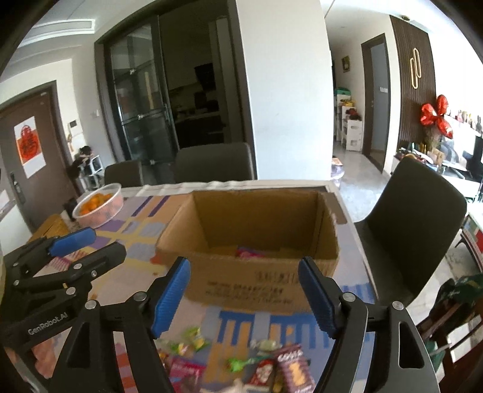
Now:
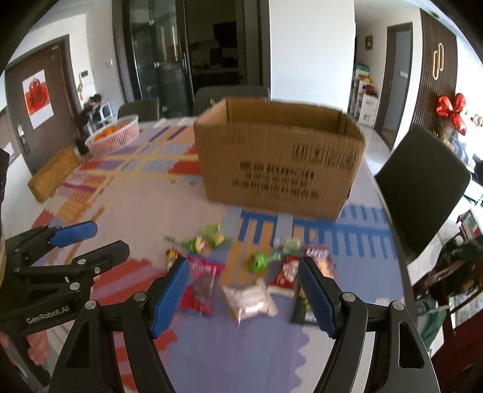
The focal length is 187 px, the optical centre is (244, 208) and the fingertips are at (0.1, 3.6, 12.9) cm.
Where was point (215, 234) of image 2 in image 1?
[195, 339]
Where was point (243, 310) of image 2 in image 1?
out of view
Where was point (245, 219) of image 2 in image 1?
[223, 320]
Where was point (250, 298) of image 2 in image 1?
out of view
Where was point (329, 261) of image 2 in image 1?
[302, 362]
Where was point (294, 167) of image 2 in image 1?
[261, 286]
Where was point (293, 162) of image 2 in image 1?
[259, 283]
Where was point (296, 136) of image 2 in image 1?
[257, 268]
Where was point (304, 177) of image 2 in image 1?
[273, 292]
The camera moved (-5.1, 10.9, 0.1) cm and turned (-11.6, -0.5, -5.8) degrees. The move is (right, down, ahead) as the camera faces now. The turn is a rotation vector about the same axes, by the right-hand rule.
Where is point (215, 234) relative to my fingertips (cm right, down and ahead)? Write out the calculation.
Same point in image 1: (195, 339)
Lens distortion: too large to triangulate
Estimated depth ≈ 27.1 cm
Right of the camera = (x - centre x) · depth / focal length = (215 - 244) · 27.1 / 187 = -4.2 cm
Down from the camera = (y - centre y) · depth / focal length = (234 - 208) · 27.1 / 187 = 3.8 cm
From the fingertips = (right, down, depth) - fingertips = (-4.2, 3.8, 27.1) - (0.1, 3.6, 12.9) = (-4.3, 0.2, 14.2) cm
Is that point where the fingertips would close? no
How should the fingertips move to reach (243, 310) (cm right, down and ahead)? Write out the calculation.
Same point in image 1: out of view, so can't triangulate
Estimated depth ≈ 17.2 cm
Right of the camera ≈ -0.1 cm
Down from the camera ≈ 10.5 cm
From the fingertips = (right, down, depth) - fingertips = (-0.1, 10.5, 17.2) - (0.1, 3.6, 12.9) = (-0.2, 6.9, 4.3) cm
Is that point where the fingertips would close? no
